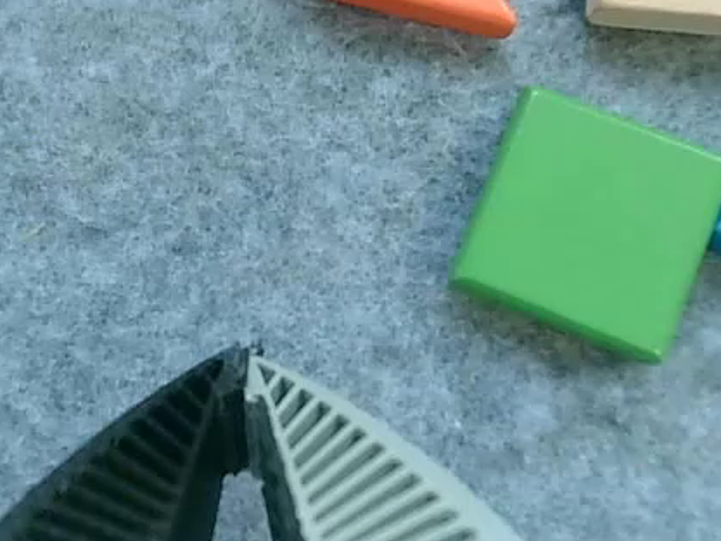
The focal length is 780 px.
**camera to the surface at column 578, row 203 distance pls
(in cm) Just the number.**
12.8

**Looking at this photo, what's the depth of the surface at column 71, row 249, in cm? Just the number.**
13.6

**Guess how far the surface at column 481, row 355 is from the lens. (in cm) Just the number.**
13.6

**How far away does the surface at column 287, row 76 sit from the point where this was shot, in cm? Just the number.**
13.8

